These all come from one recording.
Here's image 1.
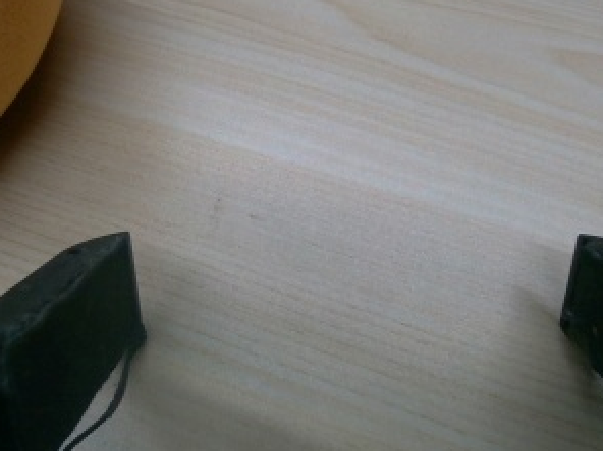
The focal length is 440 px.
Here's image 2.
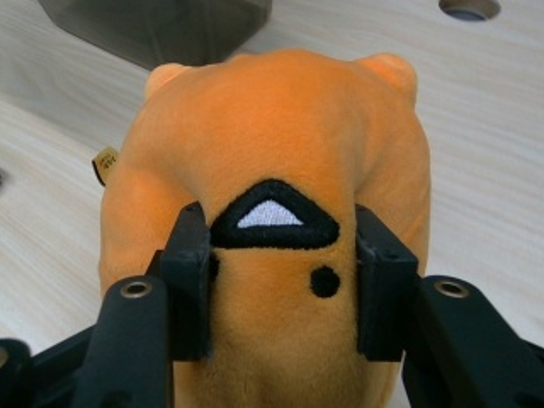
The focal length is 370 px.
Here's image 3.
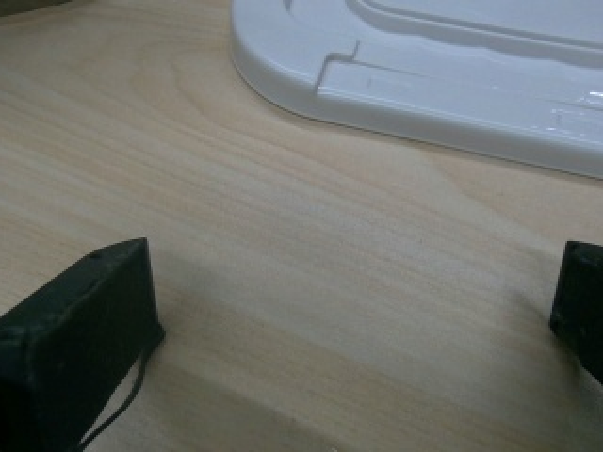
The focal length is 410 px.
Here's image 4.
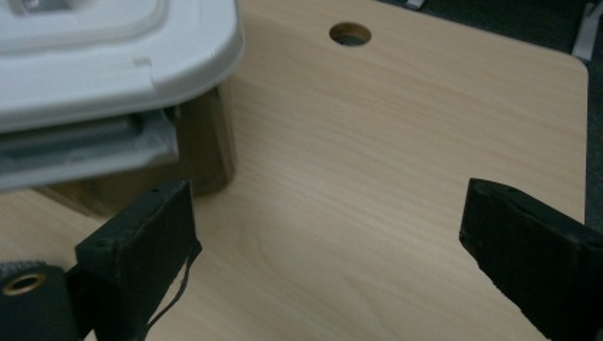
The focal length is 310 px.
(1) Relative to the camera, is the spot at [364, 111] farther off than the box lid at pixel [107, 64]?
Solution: Yes
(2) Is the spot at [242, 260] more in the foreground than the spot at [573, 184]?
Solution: Yes
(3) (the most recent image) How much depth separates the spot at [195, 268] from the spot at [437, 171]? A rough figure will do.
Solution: Around 0.05 m
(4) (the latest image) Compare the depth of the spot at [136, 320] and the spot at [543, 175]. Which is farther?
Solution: The spot at [543, 175]
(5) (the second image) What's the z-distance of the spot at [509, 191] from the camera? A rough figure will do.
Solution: Around 0.23 m
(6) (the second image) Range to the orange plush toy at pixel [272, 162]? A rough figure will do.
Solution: Around 0.08 m
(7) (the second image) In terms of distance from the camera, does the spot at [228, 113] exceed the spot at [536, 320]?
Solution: No
